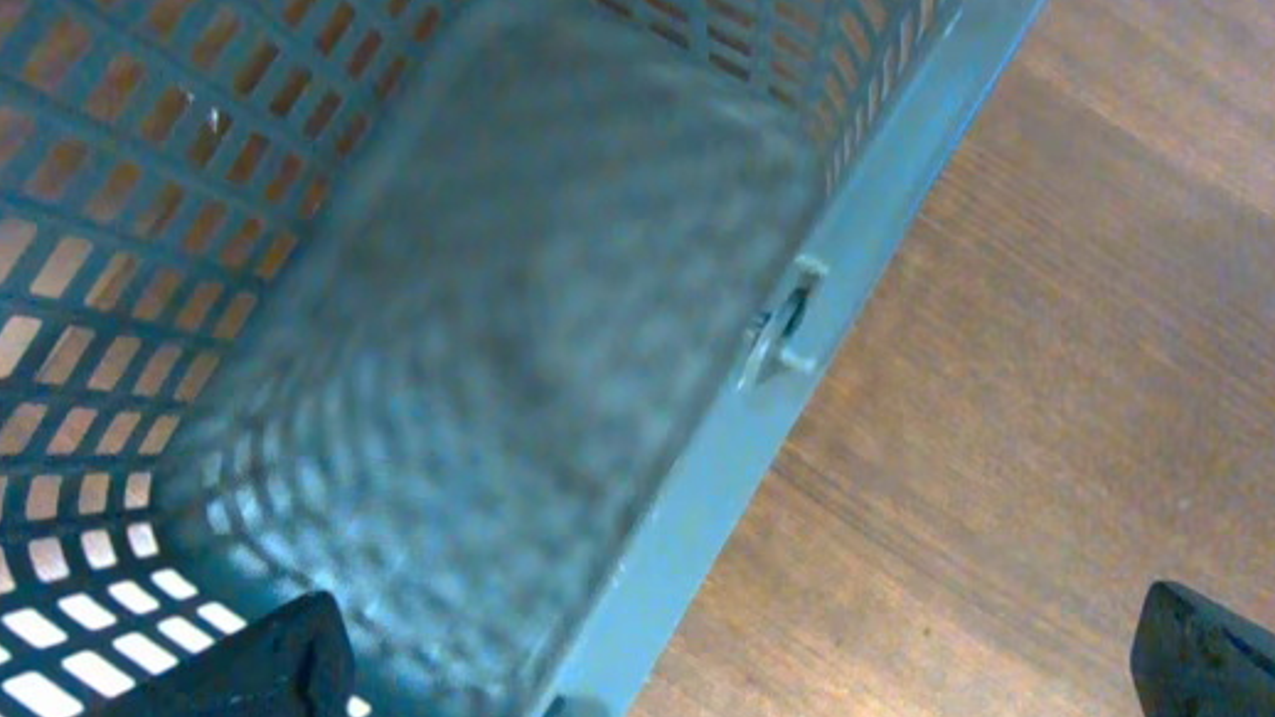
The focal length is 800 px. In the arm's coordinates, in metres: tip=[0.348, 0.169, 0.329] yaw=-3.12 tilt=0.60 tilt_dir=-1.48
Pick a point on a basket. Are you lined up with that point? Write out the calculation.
Basket: at (446, 176)
Where the gripper would land, going straight down: (775, 504)
Gap right in the image ≈ -0.175 m
Gap up in the image ≈ 0.172 m
Image right, in the arm's axes = (cos(yaw), sin(yaw)) = (cos(-3.12), sin(-3.12)) = (-1.000, -0.022)
Image up, in the arm's axes = (-sin(yaw), cos(yaw)) = (0.022, -1.000)
Move = gap right × image right + gap up × image up = -0.175 × (-1.000, -0.022) + 0.172 × (0.022, -1.000) = (0.179, -0.168) m
New position = tip + move = (0.348, 0.169) + (0.179, -0.168) = (0.527, 0.001) m
Distance to move = √(0.179² + (-0.168)²) = 0.245 m
Lined up (within 0.02 m)? 0.245 ≥ 0.02, so no
